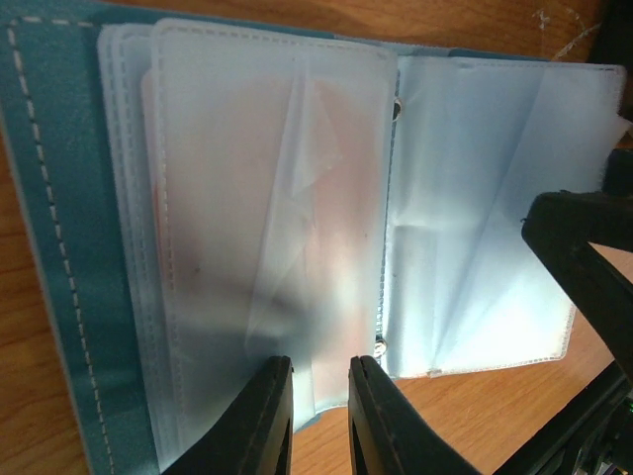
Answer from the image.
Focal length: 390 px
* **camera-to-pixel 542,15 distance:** 5.3 inches.
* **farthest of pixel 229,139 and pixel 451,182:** Pixel 451,182.
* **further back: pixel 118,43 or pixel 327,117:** Pixel 327,117.
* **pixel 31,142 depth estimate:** 2.3 inches.
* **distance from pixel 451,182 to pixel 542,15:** 3.1 inches.
